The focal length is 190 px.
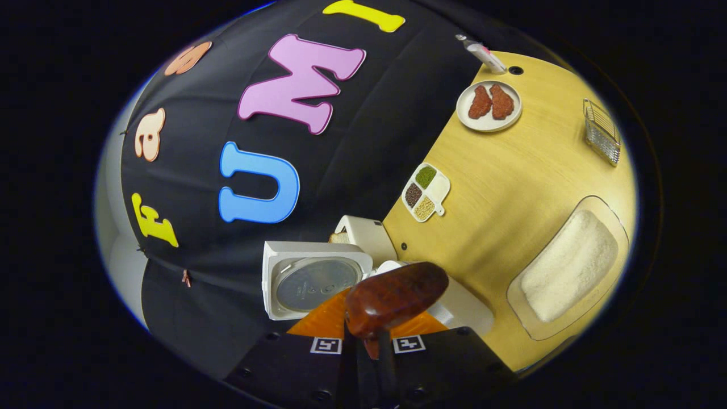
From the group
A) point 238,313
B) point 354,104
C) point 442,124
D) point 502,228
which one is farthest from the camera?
point 238,313

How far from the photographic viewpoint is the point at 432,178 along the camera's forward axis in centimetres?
49.4

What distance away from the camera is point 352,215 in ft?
2.362

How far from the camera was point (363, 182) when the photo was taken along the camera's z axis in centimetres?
64.6

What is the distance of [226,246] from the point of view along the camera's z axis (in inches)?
25.34

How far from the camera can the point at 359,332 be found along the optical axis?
0.073 m

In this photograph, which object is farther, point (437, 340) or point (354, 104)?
point (354, 104)

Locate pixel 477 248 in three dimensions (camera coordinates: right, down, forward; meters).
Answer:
(0.257, 0.100, 0.347)

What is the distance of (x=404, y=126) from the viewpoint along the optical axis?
1.814 feet

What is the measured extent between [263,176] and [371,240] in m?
0.426

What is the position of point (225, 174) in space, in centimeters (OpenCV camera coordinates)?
(-47.3, -13.5, 47.7)

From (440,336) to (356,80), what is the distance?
62.7 centimetres

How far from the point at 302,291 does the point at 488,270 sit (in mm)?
402

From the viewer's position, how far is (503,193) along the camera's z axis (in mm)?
309

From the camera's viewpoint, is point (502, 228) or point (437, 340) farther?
point (502, 228)

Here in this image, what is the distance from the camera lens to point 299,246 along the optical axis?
0.284 metres

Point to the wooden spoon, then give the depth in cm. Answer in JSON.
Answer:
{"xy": [396, 299], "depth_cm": 7.5}

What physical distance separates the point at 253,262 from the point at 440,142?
0.968 meters
